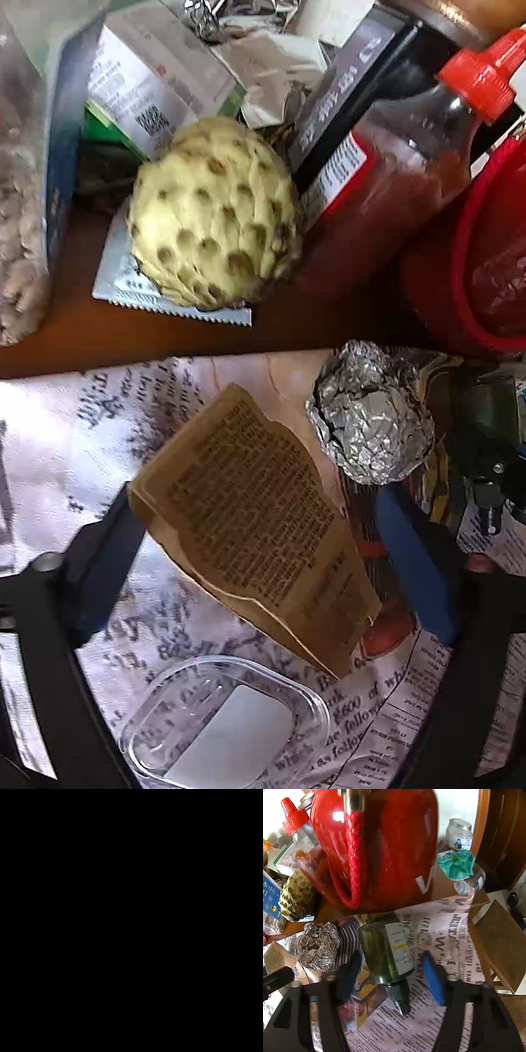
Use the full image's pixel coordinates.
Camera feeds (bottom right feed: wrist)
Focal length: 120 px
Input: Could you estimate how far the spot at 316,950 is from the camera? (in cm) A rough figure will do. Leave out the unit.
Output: 12
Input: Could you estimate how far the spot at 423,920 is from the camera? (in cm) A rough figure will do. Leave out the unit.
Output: 14
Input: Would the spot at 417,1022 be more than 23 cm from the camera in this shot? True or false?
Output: false
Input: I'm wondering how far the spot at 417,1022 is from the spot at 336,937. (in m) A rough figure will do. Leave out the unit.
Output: 0.13
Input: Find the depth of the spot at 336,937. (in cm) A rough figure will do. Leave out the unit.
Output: 14
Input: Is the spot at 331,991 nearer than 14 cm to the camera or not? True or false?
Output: true
